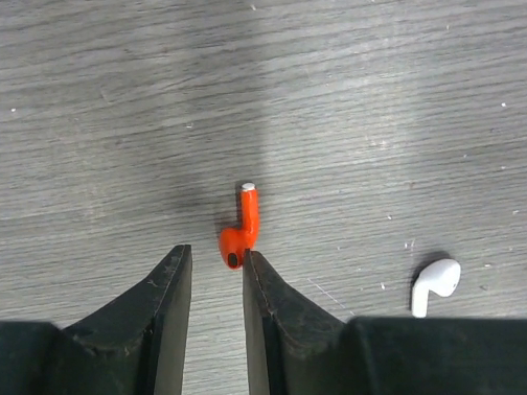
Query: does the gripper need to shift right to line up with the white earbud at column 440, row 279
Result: Yes
